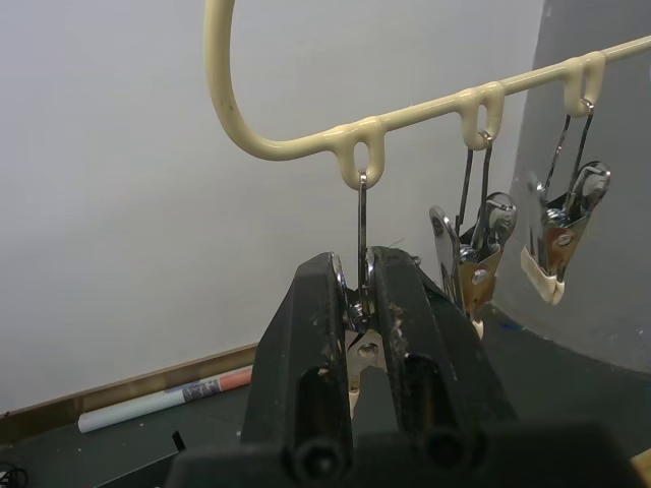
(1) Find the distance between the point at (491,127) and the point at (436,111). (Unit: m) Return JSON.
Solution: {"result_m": 0.035}
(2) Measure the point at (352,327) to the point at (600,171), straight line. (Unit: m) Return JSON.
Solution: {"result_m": 0.161}
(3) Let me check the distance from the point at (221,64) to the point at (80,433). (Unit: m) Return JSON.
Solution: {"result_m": 0.850}
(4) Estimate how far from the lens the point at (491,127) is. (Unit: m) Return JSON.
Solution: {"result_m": 0.152}
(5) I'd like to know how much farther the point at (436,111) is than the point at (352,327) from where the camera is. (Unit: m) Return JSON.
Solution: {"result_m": 0.034}
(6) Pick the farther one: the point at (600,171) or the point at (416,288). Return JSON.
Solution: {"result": "point at (600,171)"}
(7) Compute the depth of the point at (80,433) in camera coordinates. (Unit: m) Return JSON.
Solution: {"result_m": 0.729}
